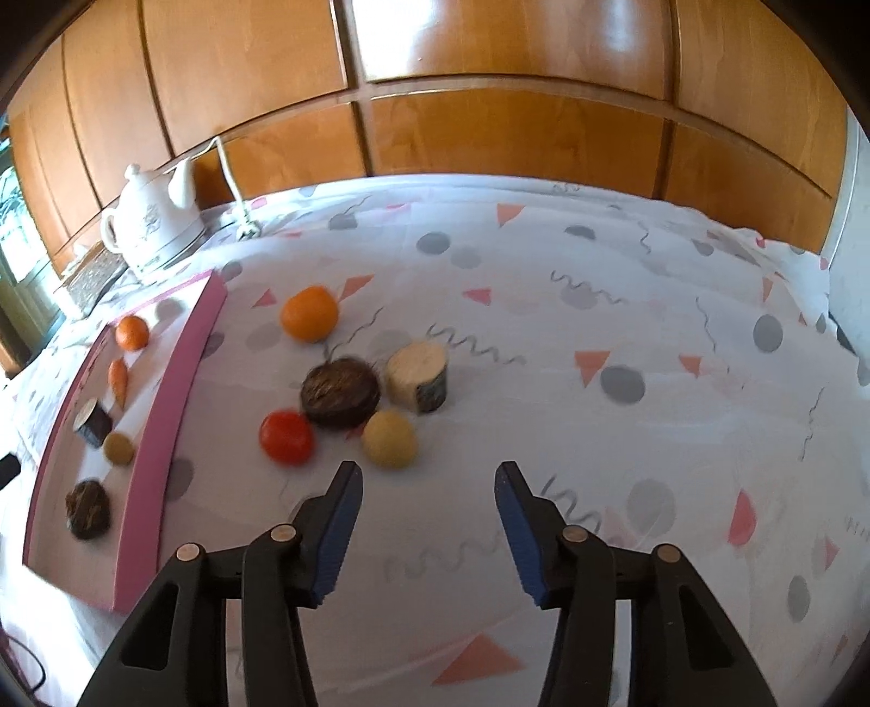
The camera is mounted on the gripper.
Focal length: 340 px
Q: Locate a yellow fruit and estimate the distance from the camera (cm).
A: (390, 438), 15.2 centimetres
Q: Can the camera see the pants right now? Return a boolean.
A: False
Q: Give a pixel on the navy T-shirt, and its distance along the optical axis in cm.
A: I can't spot any navy T-shirt.
